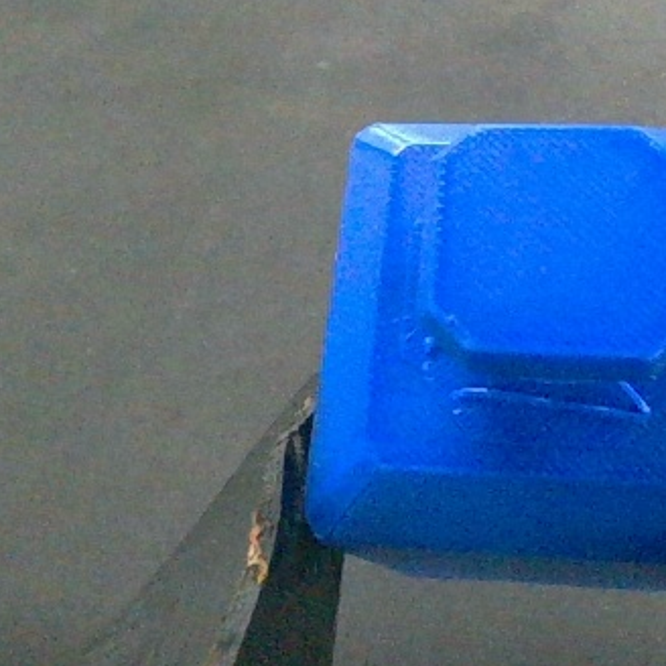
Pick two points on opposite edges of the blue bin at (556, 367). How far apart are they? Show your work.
Real span ≈ 4.6 cm
Opposite edges: (554, 580), (559, 126)
Span in pixels = √((559 − 554)² + (580 − 126)²) = 454 px
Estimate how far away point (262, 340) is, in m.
0.46
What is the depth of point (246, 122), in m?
0.62
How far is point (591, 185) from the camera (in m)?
0.08
